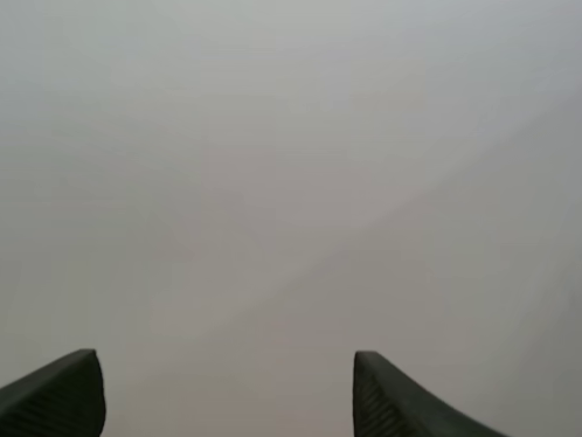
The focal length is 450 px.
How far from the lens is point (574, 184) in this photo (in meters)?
0.399

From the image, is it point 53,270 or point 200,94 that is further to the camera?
point 53,270

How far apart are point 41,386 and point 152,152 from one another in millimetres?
282

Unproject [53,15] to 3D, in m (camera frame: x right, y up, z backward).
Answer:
(-0.162, 0.138, -0.311)

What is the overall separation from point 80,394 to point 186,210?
0.903ft

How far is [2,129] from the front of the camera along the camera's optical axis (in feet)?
1.083

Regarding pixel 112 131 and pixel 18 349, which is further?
pixel 18 349

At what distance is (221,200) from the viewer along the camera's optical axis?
36.8 cm

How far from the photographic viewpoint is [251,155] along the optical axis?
359 millimetres

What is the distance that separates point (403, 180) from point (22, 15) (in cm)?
30.4

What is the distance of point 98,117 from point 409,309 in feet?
1.020

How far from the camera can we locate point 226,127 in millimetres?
349

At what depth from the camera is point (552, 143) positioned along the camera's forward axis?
1.263 feet

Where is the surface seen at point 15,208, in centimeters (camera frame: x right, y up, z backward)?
(-21.8, 0.8, -35.1)

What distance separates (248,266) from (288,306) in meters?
0.053

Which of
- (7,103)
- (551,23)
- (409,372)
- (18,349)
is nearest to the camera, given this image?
(7,103)

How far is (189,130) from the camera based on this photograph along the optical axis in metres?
0.347

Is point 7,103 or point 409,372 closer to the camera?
point 7,103

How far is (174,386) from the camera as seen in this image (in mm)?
421

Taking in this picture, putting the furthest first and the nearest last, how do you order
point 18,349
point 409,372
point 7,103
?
point 409,372 → point 18,349 → point 7,103

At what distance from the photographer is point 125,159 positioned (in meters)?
0.348

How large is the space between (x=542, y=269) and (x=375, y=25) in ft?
0.881

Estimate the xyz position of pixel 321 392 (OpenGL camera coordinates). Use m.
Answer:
(0.031, -0.172, -0.439)
